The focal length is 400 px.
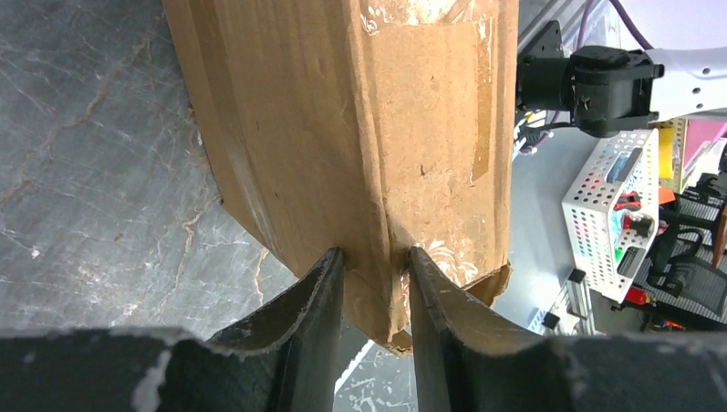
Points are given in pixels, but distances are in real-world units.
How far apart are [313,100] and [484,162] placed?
0.069 m

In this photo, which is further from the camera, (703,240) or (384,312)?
(703,240)

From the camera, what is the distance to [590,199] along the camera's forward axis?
0.635 meters

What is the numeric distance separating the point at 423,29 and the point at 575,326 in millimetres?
889

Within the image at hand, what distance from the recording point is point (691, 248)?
3.215 m

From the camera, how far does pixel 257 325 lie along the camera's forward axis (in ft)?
0.252

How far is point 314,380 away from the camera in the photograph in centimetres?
7.9

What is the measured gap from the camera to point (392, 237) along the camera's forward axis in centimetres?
13.4

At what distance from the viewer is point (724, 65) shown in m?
0.346

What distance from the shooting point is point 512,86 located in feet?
0.485

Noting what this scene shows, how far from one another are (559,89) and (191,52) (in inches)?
15.30

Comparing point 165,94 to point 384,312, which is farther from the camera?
point 165,94

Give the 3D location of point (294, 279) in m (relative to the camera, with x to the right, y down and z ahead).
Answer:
(-0.060, 0.065, 0.349)

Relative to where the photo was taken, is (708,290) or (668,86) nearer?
(668,86)

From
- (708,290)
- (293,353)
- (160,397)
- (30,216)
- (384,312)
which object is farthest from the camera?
(708,290)

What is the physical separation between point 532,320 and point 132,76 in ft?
2.352

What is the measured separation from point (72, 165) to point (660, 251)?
13.579 feet

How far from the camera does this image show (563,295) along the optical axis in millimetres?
790

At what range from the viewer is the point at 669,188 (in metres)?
0.922

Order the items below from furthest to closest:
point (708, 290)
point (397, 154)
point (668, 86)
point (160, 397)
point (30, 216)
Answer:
point (708, 290), point (668, 86), point (30, 216), point (397, 154), point (160, 397)

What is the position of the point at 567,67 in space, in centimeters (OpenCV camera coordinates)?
(23.0, -15.6, 43.2)

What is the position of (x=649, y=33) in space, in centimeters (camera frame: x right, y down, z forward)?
(48.3, -29.1, 63.8)

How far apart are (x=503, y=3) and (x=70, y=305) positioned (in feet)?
0.932
